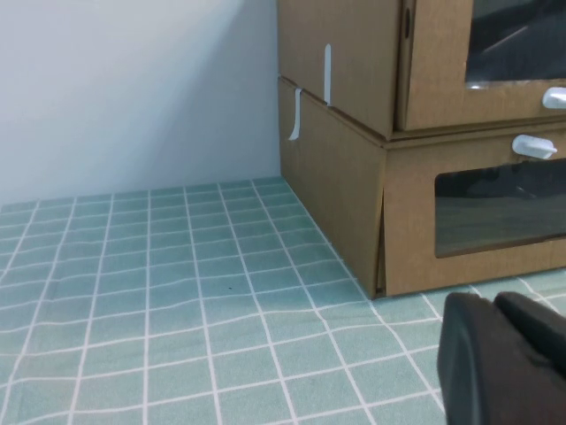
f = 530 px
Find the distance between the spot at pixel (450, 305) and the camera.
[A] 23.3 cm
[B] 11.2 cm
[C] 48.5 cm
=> [B]
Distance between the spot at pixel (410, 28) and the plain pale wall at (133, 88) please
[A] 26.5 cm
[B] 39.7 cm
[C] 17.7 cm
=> [B]
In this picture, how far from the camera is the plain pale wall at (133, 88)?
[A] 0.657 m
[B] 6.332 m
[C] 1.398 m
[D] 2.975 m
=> [A]
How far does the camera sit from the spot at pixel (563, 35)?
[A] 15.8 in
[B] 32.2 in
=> [A]
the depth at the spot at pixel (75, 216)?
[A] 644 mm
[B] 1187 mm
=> [A]
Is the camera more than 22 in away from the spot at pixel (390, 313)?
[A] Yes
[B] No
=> [B]
